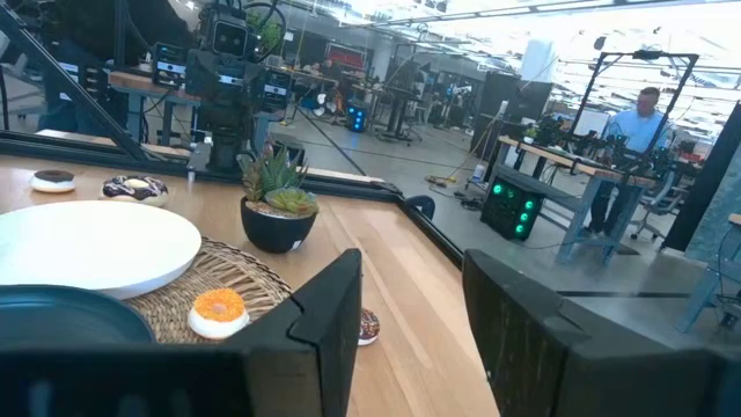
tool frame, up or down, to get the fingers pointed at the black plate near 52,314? Down.
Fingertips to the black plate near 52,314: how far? ~11.8 inches.
